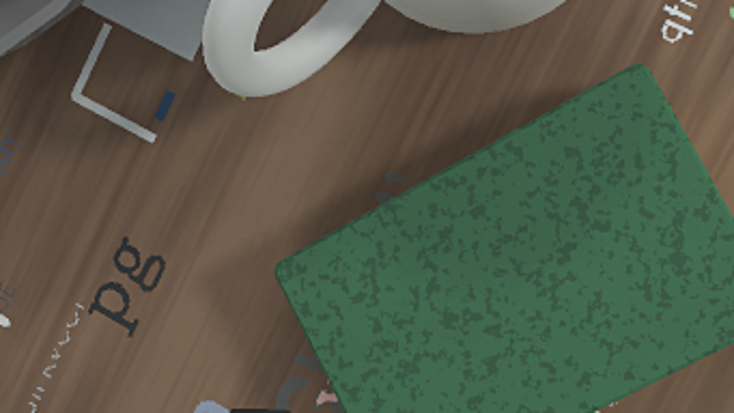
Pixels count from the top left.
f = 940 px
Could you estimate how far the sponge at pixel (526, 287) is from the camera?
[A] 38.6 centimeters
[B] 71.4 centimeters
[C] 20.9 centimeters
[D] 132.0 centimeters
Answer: C
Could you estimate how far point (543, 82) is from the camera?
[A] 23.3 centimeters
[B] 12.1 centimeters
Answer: A
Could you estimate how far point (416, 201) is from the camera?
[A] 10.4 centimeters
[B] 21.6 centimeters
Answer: B
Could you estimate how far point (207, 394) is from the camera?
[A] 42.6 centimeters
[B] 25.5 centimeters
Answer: B
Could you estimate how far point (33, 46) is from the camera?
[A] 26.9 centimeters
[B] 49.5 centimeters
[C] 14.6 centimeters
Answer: A
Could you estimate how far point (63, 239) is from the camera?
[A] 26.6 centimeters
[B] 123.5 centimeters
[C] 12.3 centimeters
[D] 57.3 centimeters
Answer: A
